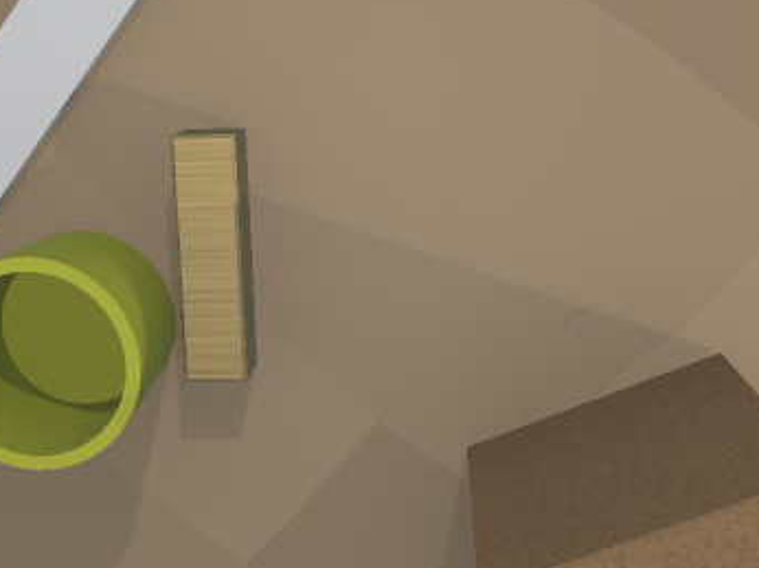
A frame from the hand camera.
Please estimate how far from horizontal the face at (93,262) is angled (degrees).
89°

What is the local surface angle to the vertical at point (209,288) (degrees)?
90°

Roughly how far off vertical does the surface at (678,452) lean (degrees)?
0°

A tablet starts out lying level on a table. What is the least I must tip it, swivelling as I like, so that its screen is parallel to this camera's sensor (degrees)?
12°

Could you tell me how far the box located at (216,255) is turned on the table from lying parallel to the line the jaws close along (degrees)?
89°

